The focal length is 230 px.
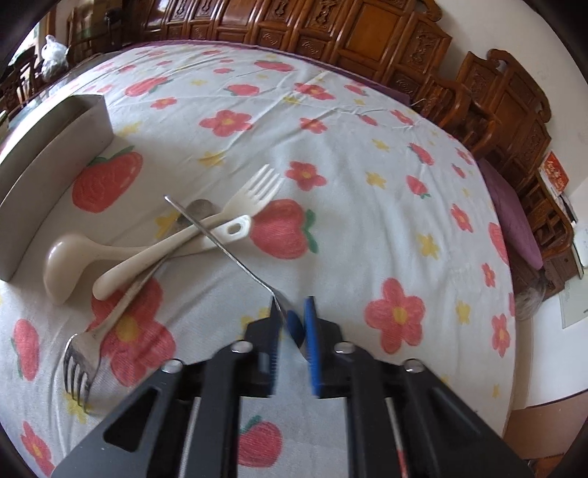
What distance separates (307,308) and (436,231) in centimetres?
17.6

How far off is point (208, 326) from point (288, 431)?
3.03 inches

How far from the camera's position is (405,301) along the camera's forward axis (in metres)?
0.15

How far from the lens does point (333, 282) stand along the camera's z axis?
0.488 ft

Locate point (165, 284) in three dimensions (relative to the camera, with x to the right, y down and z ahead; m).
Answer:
(-0.078, 0.022, 0.122)

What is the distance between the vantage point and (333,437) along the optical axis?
0.324 feet

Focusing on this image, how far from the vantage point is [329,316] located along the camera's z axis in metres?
0.14

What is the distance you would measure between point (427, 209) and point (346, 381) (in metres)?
0.22

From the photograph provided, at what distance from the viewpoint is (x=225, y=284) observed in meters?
0.13

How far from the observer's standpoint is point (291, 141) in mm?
213

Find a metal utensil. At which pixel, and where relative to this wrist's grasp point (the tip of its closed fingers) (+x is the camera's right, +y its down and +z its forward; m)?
(221, 239), offset (-0.047, -0.042, 0.010)

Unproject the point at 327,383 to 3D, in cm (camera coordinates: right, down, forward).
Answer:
(1.2, 4.6, 6.6)

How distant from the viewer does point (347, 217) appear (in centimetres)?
17.9

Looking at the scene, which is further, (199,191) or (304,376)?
(199,191)

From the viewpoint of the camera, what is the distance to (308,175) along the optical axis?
192 mm

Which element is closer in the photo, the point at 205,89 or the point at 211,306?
the point at 211,306

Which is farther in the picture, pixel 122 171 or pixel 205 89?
pixel 205 89

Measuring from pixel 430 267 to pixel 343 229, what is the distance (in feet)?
0.30
